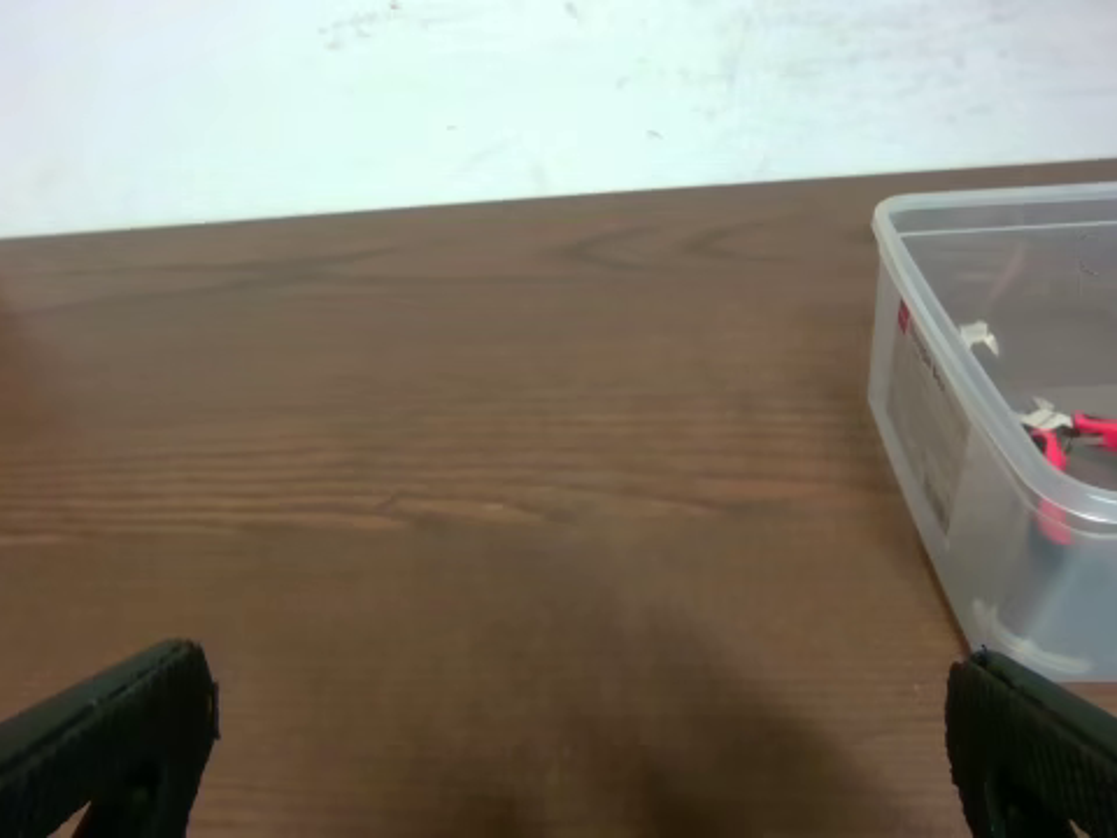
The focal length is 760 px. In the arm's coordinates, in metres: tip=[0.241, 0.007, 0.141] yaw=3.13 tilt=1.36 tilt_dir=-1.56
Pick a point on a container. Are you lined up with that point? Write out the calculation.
Container: pixel (1097, 299)
Spot straight below the gripper: below the picture
Gap right in the picture ≈ 0.225 m
Gap up in the picture ≈ 0.248 m
Picture right, in the arm's axes = (cos(yaw), sin(yaw)) = (cos(3.13), sin(3.13)) = (-1.000, 0.012)
Picture up, in the arm's axes = (-sin(yaw), cos(yaw)) = (-0.012, -1.000)
Move = gap right × picture right + gap up × picture up = 0.225 × (-1.000, 0.012) + 0.248 × (-0.012, -1.000) = (-0.228, -0.245) m
Goal = tip + move = (0.241, 0.007) + (-0.228, -0.245) = (0.013, -0.238) m
Length of the move = √((-0.228)² + (-0.245)²) = 0.335 m
Lined up (within 0.02 m)? 0.335 ≥ 0.02, so no
